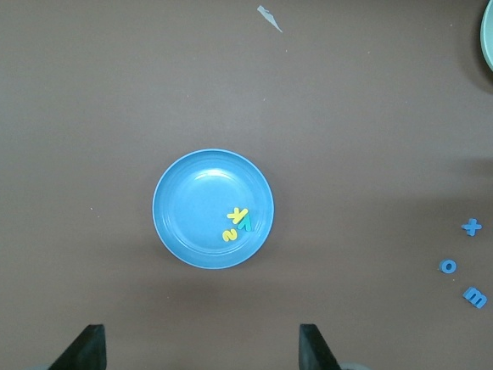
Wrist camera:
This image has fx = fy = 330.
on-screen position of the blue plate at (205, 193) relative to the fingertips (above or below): above
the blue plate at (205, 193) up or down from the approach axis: up
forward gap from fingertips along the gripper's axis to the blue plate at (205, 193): 39.2 cm
